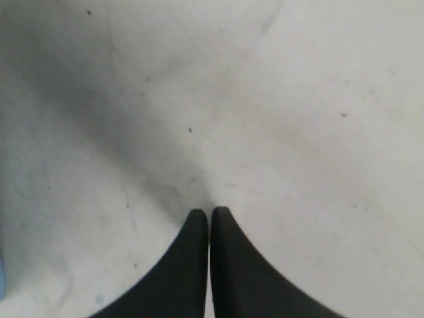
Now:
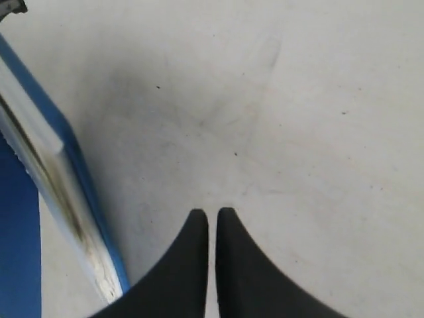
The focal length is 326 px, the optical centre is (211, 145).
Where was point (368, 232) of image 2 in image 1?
[338, 257]
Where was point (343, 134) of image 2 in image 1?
[335, 138]
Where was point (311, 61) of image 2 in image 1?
[314, 38]
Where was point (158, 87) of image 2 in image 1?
[88, 13]
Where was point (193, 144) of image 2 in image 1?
[131, 102]
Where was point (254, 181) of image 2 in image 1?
[208, 169]
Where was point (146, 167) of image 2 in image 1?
[53, 118]
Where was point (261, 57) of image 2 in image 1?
[249, 14]
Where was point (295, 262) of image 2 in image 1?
hidden
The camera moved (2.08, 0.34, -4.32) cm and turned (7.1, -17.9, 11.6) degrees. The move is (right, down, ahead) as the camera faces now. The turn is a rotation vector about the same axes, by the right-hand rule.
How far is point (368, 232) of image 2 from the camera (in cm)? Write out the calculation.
Same point in image 1: (338, 257)
Lens distortion: small
Without the rotation = (338, 257) rotated by (-7.1, 17.9, -11.6) degrees = (521, 287)
Parallax in x = 521 - 368 = 153 px
Pixels from centre = 521 - 211 = 310 px
Depth = (focal length * move right - pixels from centre * move ahead) / parallax = (326 * 2.08 - 310 * (-4.32)) / 153 = (678.08 - (-1339.2)) / 153 = 2017.28 / 153 = 13.2 cm
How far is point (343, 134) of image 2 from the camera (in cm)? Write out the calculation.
Same point in image 1: (335, 138)
Lens distortion: small
Without the rotation = (335, 138) rotated by (-7.1, 17.9, -11.6) degrees = (471, 140)
Parallax in x = 471 - 343 = 128 px
Pixels from centre = 471 - 211 = 260 px
Depth = (focal length * move right - pixels from centre * move ahead) / parallax = (326 * 2.08 - 260 * (-4.32)) / 128 = (678.08 - (-1123.2)) / 128 = 1801.28 / 128 = 14.1 cm
